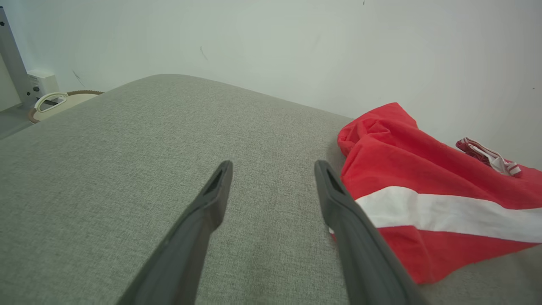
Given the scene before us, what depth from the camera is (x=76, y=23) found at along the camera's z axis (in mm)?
569

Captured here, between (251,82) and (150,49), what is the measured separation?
0.309 meters

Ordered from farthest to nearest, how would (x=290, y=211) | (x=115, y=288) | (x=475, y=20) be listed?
(x=475, y=20) > (x=290, y=211) > (x=115, y=288)

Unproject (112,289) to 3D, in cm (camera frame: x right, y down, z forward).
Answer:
(-10.4, 9.4, 13.0)

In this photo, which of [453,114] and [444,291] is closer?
[444,291]

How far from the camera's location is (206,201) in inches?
3.09

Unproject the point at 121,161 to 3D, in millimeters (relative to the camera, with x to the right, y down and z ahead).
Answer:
(-153, 14, 210)

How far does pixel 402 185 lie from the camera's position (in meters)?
0.193

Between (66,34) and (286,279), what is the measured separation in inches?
35.05

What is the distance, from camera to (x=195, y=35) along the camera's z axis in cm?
55.6

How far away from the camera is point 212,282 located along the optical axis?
14.6 centimetres

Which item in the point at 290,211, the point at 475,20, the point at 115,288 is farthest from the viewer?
the point at 475,20

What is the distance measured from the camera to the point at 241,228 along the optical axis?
0.589 ft

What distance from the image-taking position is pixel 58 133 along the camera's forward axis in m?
0.230

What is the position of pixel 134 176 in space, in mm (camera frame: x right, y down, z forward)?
(-131, 29, 198)

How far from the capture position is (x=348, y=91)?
0.584 m

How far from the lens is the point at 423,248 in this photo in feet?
0.497

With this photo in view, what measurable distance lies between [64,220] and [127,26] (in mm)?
618

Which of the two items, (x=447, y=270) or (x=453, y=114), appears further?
(x=453, y=114)

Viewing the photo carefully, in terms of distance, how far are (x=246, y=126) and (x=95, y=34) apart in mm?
635

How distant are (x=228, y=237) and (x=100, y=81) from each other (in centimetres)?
77.2

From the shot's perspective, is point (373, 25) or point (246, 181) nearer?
point (246, 181)

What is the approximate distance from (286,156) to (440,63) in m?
0.551
